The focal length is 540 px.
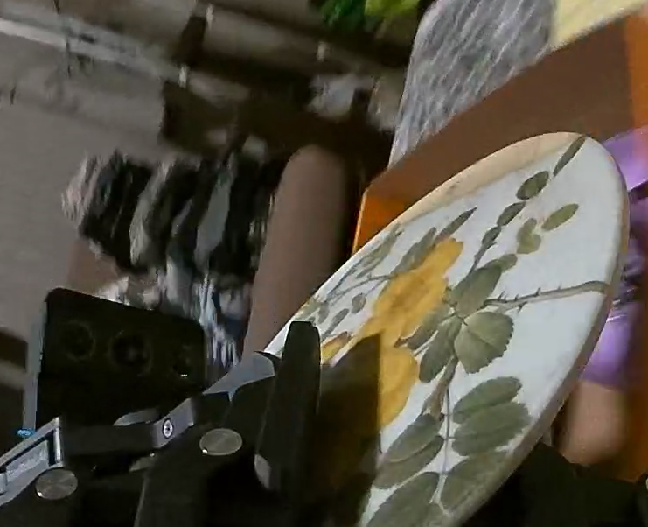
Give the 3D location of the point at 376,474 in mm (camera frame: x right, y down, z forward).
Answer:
(8, 35, 84)

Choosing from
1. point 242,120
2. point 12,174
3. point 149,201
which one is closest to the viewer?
point 242,120

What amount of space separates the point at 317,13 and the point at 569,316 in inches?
81.92

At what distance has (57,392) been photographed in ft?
0.72

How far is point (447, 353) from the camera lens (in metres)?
0.10

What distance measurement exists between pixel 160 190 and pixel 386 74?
2.274 feet

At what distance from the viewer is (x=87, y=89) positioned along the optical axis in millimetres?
1575

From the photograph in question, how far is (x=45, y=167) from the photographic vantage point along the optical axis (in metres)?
1.54

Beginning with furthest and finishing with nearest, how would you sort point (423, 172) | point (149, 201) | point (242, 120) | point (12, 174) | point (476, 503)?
point (12, 174), point (149, 201), point (242, 120), point (423, 172), point (476, 503)

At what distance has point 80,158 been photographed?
5.214 ft

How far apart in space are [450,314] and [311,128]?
3.641 ft

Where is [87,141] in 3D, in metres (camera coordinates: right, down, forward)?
(-0.774, -0.377, 1.602)

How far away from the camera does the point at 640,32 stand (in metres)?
0.15

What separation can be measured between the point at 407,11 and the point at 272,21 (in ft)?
1.29

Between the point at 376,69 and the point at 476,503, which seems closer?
the point at 476,503

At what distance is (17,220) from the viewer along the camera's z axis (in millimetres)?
1492

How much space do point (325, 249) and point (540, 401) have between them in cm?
105.7

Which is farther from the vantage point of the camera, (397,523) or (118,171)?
(118,171)

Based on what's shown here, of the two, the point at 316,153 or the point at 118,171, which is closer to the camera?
the point at 316,153

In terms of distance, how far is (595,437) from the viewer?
0.25 m

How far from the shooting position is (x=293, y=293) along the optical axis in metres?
1.11

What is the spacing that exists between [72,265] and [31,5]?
78.8 cm

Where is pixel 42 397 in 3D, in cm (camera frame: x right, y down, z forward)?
(-12.6, 6.3, 21.5)
